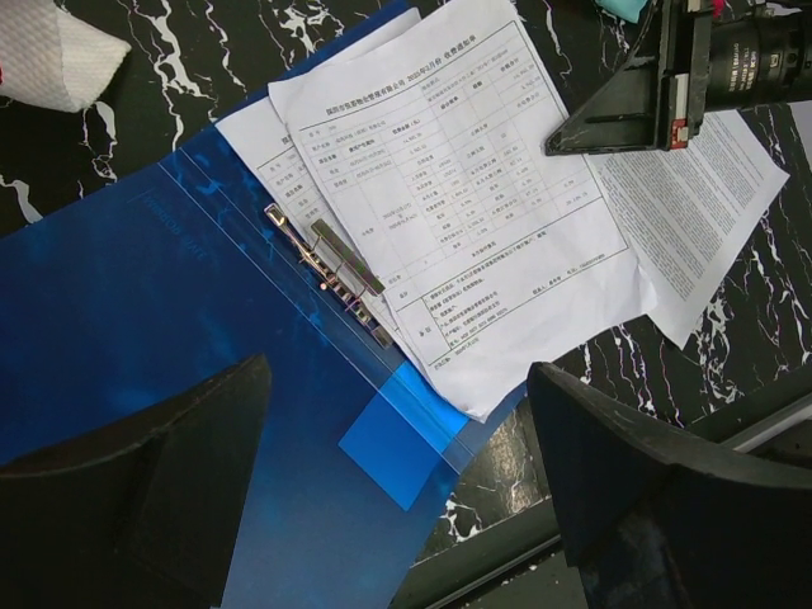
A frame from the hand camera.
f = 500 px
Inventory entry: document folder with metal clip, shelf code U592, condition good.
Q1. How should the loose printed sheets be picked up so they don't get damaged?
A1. Grip them gently near an edge and lift them slowly so they don't crease or tear.

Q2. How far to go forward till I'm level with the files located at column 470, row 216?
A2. ~24.9 cm

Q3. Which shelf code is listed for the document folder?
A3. The listed shelf code is U592.

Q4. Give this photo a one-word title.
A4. Paperwork

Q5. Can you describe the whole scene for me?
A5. An open blue folder with a metal clip lies on a dark surface with white marble-like veins, and printed sheets rest partly on it. Another page of dense text sticks out to the right, beneath a black device with a lens-like cylinder. Dark gripper fingers reach in from the bottom, and a white textured item sits in the top left corner.

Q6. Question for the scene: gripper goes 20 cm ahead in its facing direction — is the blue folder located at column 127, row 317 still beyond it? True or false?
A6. false

